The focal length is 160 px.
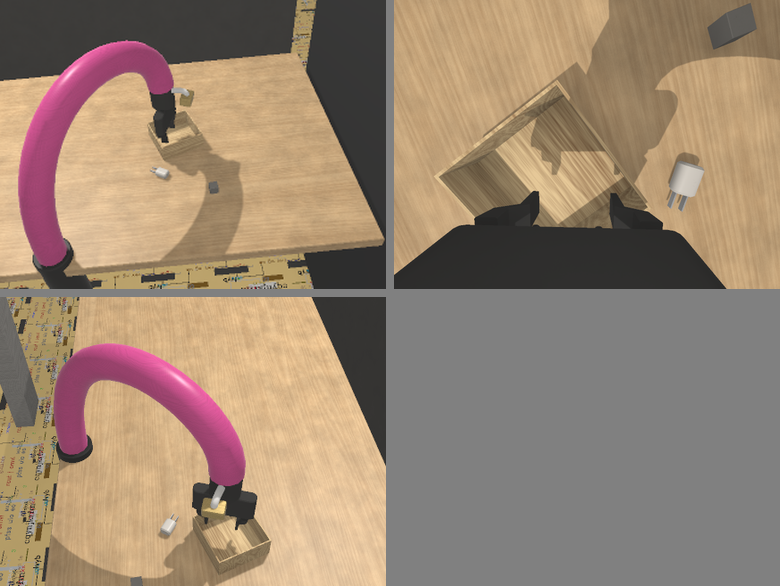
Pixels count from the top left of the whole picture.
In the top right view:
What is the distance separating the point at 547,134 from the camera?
16.9cm

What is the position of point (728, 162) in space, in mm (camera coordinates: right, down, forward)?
(156, 20, 180)

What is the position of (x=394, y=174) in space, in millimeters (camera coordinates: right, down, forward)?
(-206, 33, 174)

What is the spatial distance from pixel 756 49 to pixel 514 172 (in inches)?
11.05

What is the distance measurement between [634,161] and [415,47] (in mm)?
248

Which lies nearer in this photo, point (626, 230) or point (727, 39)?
point (626, 230)

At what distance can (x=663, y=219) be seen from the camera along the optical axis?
0.612 feet

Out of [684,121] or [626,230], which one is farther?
[684,121]

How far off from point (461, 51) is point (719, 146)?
0.286 metres

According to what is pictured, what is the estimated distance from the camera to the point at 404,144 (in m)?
0.170

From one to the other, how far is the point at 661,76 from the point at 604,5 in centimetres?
8.9

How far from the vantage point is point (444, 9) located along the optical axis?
0.156 meters

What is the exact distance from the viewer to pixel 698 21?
16.2 centimetres

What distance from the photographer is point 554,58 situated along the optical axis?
16.3cm

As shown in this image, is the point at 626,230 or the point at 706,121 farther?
the point at 706,121

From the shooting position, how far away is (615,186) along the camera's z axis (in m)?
0.177

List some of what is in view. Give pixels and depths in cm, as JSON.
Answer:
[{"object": "block", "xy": [731, 26], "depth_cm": 14.2}, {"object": "tray", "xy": [544, 165], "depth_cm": 17.3}, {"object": "charger", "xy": [684, 183], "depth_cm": 16.2}]

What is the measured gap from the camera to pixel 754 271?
0.647 feet
